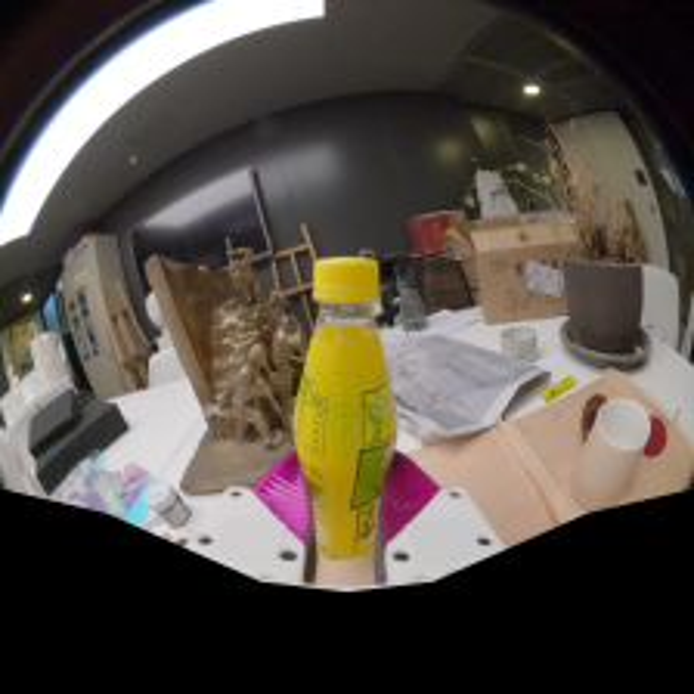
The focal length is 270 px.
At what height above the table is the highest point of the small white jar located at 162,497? Its top is 6.2 centimetres up.
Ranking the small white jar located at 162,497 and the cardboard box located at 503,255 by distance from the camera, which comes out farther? The cardboard box is further away.
